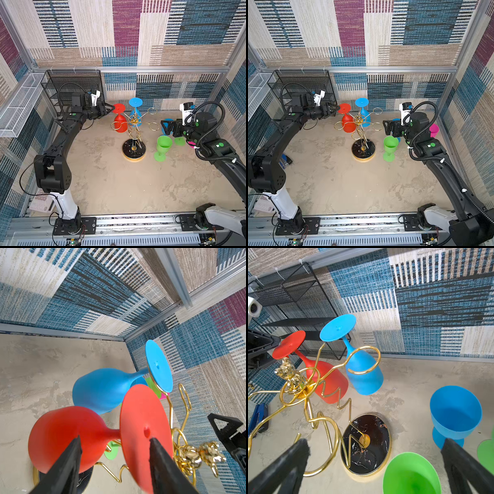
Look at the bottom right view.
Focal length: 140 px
1. Is the blue cup at pixel <455, 412> positioned less than 20 inches from the arm's fingertips? Reply YES or NO.
YES.
